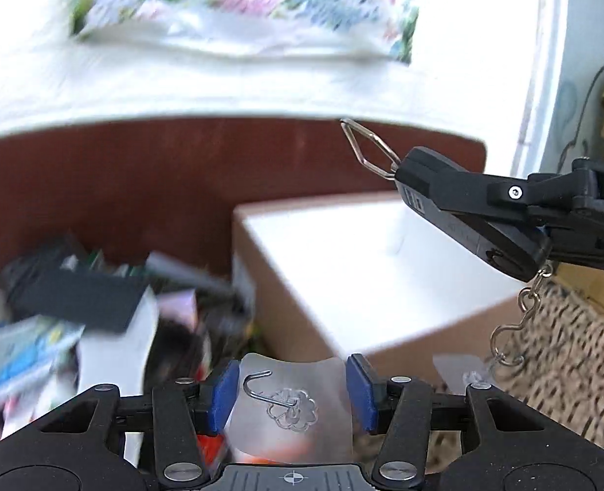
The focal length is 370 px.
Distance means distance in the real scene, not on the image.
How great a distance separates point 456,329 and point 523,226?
207 mm

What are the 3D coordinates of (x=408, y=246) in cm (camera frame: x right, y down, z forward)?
(18.0, 0.0, 60.1)

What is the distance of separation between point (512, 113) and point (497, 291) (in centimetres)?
50.3

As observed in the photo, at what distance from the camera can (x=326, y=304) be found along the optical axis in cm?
49.2

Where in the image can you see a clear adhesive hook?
(288,405)

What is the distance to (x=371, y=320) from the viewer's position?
46.9 cm

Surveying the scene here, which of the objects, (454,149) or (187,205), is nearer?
(187,205)

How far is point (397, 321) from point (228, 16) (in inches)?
17.24

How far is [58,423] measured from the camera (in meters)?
0.067

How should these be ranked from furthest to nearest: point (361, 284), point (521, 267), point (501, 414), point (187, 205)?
point (361, 284), point (187, 205), point (521, 267), point (501, 414)

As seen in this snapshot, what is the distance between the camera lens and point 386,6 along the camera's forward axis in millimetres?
384

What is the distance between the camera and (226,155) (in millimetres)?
431

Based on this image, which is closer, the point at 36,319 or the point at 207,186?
the point at 36,319

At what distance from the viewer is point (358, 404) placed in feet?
0.360

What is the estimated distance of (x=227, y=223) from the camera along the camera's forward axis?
1.545 ft

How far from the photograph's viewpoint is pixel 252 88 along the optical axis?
1.426 feet

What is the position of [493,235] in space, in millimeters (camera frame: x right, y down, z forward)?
(83, -6, 144)
